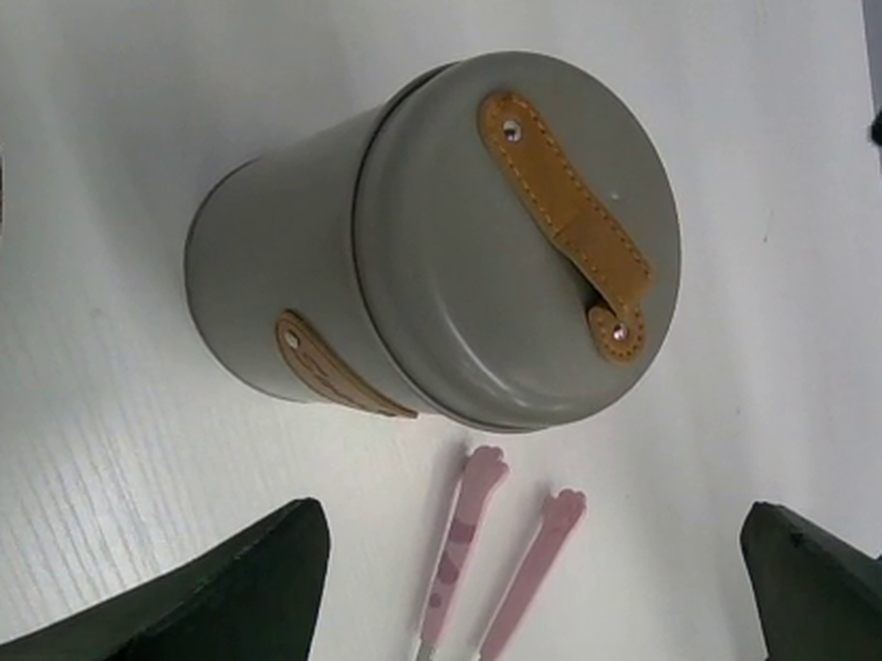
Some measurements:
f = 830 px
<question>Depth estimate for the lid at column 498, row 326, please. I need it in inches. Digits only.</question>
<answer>8.6</answer>
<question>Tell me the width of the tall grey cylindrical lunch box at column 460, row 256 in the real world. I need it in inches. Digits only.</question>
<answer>3.8</answer>
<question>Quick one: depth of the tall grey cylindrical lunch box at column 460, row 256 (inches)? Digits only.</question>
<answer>8.3</answer>
